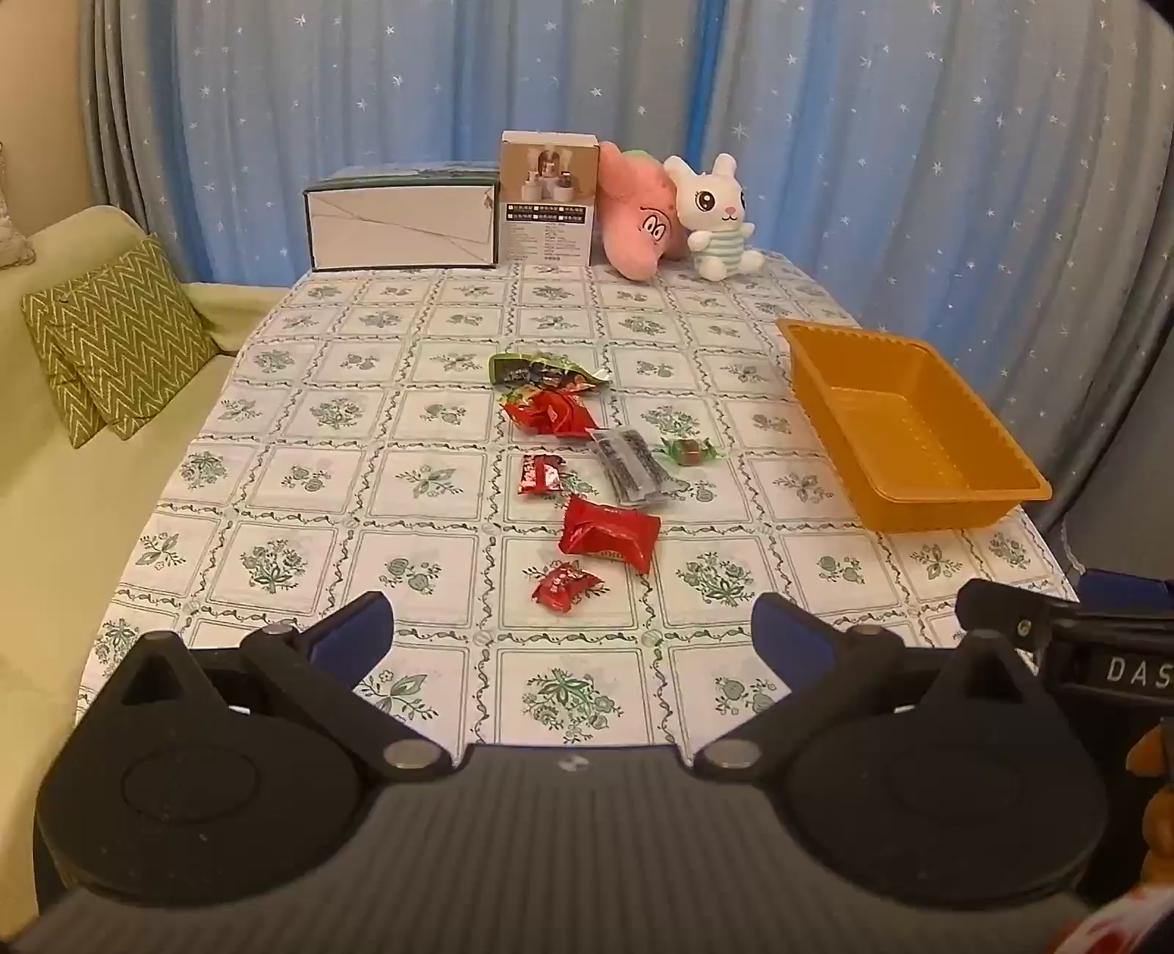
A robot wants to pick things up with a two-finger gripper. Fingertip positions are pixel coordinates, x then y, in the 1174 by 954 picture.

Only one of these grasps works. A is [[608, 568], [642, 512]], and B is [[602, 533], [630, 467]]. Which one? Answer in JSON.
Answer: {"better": "A", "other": "finger_hits_object"}

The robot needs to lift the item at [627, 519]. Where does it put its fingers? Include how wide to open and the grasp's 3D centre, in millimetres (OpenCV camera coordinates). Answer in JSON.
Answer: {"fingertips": [[601, 584], [616, 504]], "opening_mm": 73, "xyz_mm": [25, 52, 367]}

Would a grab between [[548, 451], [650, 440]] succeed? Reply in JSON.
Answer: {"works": true}

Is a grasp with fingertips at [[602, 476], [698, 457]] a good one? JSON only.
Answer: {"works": false, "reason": "off_balance"}

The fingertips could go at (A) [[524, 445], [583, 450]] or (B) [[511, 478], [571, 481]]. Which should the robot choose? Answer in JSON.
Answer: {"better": "B", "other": "misses"}

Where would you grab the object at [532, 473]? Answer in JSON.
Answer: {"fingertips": [[508, 476], [574, 481]]}

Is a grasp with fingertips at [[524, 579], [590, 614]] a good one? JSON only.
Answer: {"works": true}

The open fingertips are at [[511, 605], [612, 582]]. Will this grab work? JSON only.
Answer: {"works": false, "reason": "slips"}

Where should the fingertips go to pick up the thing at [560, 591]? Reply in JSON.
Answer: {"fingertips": [[531, 567], [599, 619]]}

